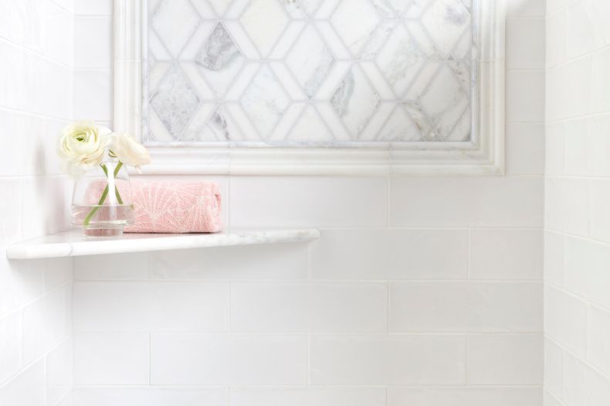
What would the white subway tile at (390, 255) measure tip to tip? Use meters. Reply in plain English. Measured along its longest side, the white subway tile at (390, 255) is about 0.30 m.
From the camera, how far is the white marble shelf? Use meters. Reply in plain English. From the viewpoint of this photo, the white marble shelf is 1.76 m away.
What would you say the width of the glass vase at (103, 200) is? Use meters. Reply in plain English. The glass vase at (103, 200) is roughly 0.11 m across.
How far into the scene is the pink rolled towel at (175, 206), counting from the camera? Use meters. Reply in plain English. The distance from the camera to the pink rolled towel at (175, 206) comes out to 1.86 m.
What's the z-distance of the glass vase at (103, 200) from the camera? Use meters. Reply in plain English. Measured from the camera, the glass vase at (103, 200) is 1.80 m away.
